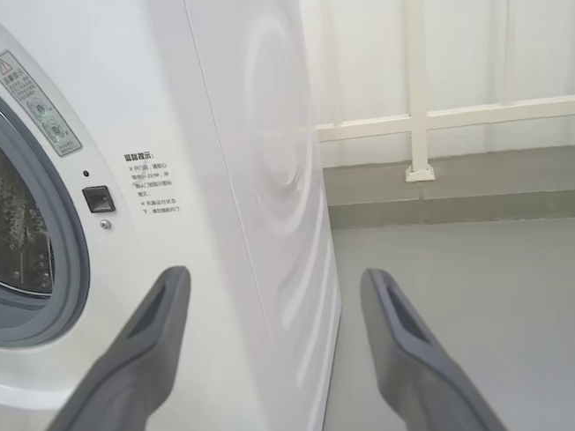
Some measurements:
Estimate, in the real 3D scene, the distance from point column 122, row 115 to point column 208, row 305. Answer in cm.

15 centimetres

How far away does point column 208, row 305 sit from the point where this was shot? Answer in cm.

34 centimetres

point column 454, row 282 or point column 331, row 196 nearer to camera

point column 454, row 282

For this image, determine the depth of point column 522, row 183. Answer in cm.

109 centimetres

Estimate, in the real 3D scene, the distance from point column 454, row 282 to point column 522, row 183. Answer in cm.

35 centimetres

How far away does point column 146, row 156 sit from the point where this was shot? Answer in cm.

29 centimetres

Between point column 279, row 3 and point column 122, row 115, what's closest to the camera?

point column 122, row 115

